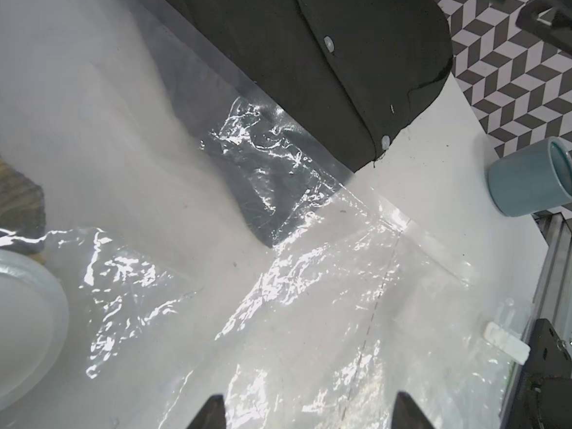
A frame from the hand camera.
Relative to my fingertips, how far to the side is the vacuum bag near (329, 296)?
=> right by 1.5 inches
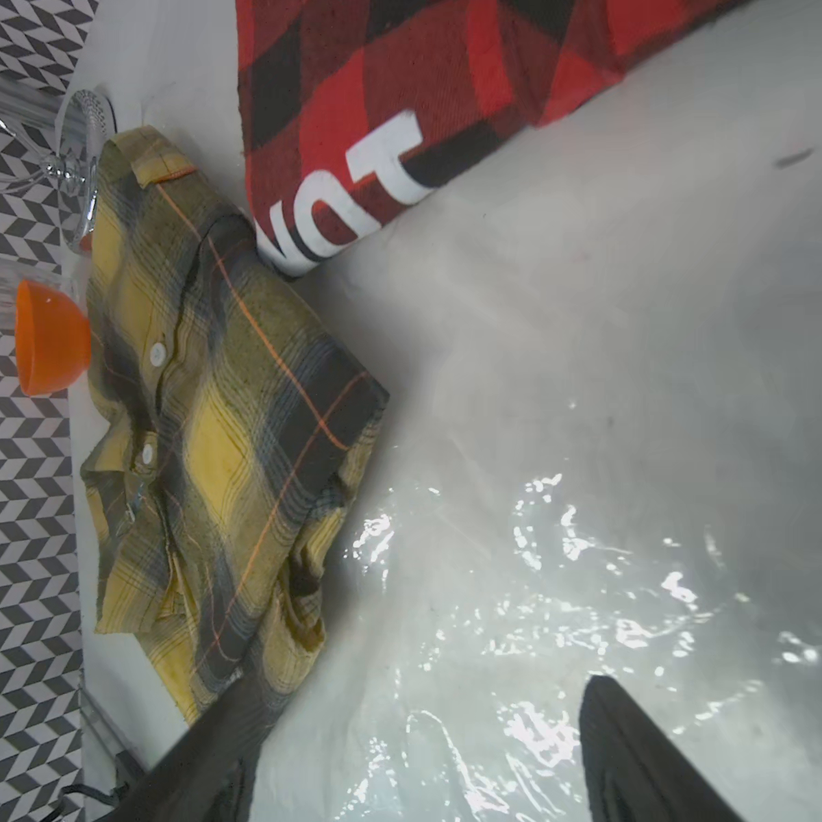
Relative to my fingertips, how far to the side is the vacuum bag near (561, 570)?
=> right by 2.0 inches
